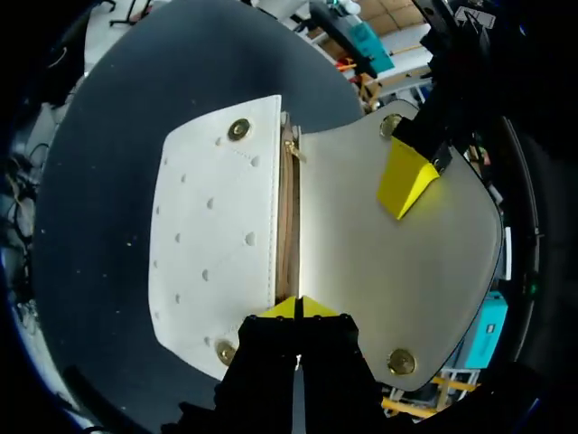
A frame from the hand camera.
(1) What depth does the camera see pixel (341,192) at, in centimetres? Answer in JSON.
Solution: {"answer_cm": 12.6}
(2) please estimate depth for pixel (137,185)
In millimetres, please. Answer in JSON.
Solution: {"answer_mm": 143}
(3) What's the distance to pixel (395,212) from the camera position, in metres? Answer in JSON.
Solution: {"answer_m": 0.100}
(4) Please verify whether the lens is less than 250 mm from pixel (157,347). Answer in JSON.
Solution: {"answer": true}
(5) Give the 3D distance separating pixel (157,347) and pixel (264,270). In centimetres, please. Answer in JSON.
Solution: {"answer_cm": 17.8}
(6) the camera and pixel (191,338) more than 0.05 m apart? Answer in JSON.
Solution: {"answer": true}
